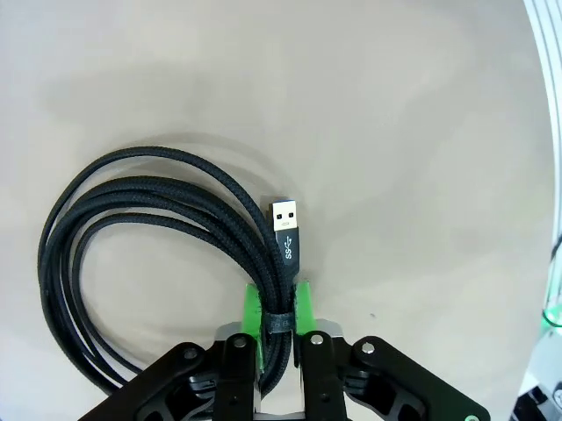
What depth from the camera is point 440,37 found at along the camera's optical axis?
4.78 inches

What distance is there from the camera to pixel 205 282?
15.7 centimetres

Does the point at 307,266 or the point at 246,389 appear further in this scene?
the point at 307,266

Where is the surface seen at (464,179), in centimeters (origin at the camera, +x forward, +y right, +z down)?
(14.6, 9.6, -1.9)

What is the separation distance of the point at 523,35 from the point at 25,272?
32.8cm

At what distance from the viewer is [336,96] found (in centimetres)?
13.0

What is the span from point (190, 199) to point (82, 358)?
13.0 centimetres

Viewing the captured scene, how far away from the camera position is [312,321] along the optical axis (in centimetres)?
11.5

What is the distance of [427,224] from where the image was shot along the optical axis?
0.153 metres

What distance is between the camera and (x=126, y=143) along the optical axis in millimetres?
132

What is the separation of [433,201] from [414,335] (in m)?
0.088

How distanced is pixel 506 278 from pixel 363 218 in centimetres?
11.7

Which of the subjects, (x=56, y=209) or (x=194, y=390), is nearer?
(x=194, y=390)

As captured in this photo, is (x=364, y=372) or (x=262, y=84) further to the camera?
(x=262, y=84)

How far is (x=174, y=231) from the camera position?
14.7 centimetres

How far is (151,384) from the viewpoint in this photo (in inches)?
3.24

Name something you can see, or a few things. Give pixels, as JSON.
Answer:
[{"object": "coiled black USB cable", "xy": [124, 211]}]

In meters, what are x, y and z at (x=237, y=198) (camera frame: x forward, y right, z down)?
(0.131, -0.018, -0.007)
